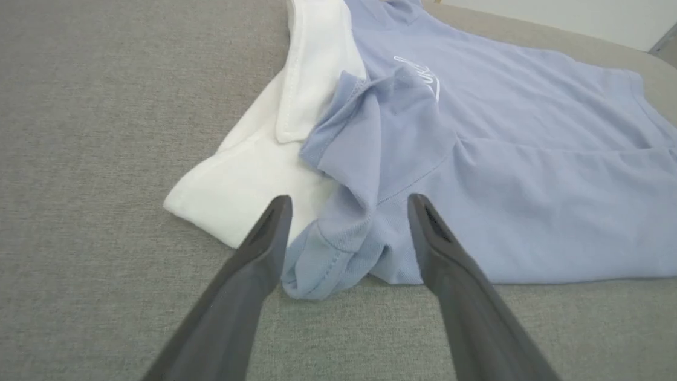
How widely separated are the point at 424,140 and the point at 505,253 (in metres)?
0.09

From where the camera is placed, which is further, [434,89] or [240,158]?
[434,89]

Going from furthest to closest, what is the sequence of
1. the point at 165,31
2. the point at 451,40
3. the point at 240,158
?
the point at 451,40, the point at 165,31, the point at 240,158

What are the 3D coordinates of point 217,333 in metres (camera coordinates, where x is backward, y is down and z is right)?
(-0.062, 0.030, -0.025)

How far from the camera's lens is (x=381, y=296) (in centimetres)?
17.3

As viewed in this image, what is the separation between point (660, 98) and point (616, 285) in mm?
334

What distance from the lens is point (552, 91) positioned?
0.30 m

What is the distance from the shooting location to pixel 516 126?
0.849ft

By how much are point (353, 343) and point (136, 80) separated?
234mm

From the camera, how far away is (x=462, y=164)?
8.36 inches

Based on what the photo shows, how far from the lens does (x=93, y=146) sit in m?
0.18

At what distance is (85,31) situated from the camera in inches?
9.29

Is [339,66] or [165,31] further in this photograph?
[165,31]

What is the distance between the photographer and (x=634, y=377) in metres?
0.19

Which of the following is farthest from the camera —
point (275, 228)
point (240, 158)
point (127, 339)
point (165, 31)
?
point (165, 31)

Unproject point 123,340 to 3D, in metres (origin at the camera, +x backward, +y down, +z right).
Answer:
(-0.143, 0.074, -0.105)

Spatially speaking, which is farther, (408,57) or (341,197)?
(408,57)

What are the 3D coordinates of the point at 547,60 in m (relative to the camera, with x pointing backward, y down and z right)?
(-0.341, -0.157, 0.252)

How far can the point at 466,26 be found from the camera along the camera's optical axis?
357 mm

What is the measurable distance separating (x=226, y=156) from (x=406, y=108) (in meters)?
0.13

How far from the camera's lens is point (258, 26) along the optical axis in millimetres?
271

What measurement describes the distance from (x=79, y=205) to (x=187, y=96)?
9.8cm

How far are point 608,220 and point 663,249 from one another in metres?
0.06
